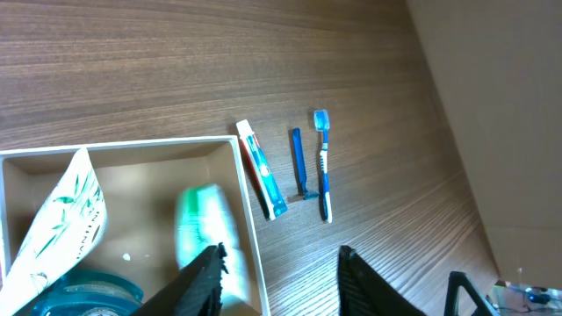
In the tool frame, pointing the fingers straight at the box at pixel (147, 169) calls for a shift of 15.9 centimetres left and 8.8 centimetres down.
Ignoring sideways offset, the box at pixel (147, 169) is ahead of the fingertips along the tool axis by 22.5 centimetres.
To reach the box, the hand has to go left.
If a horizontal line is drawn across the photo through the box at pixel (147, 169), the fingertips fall below it.
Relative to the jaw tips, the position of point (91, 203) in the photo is higher.
